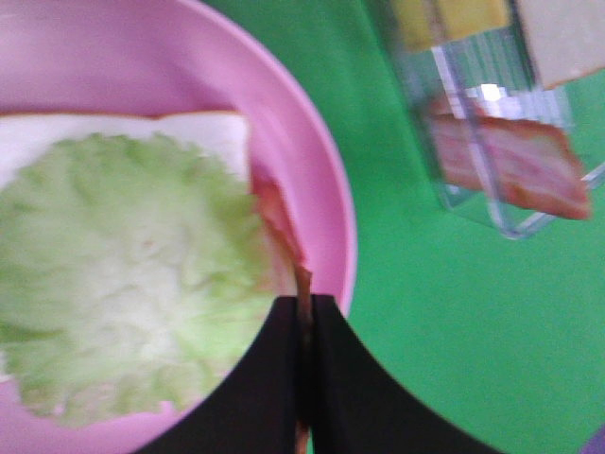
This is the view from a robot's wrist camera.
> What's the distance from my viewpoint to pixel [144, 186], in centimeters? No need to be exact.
18 centimeters
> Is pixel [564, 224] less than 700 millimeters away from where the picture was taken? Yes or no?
Yes
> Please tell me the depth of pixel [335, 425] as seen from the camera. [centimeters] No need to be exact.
7 centimeters
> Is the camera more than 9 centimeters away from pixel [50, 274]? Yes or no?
Yes
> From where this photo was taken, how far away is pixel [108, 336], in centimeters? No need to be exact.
18 centimeters
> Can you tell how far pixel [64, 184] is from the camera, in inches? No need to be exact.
7 inches
